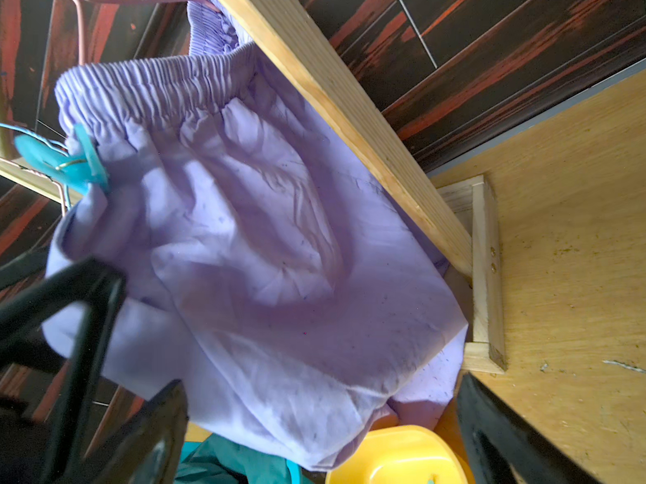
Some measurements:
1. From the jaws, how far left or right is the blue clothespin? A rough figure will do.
13 centimetres to the left.
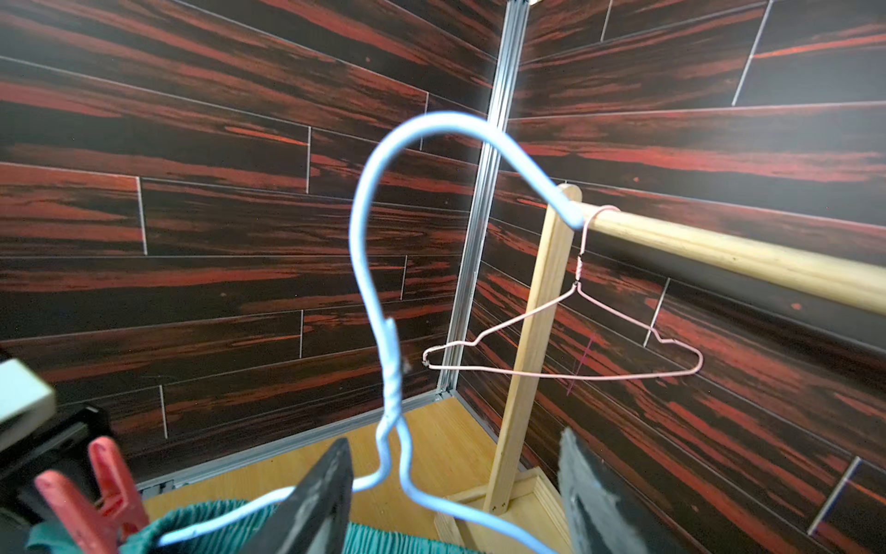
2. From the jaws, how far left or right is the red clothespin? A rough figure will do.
17 centimetres to the left.
